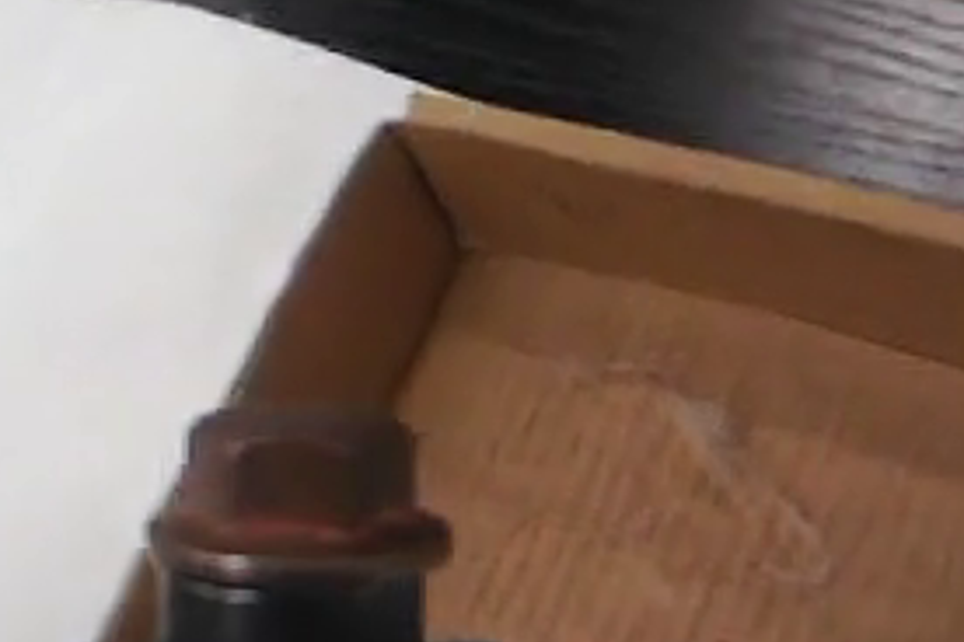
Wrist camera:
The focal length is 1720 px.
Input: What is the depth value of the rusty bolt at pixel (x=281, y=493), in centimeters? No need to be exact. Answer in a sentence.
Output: Along the camera's viewing axis, the rusty bolt at pixel (x=281, y=493) is 11 cm out.
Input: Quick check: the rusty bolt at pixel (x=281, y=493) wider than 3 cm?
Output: No.
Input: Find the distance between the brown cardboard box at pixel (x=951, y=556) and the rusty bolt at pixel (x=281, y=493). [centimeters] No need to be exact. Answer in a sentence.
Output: The distance from the brown cardboard box at pixel (x=951, y=556) to the rusty bolt at pixel (x=281, y=493) is 17 cm.
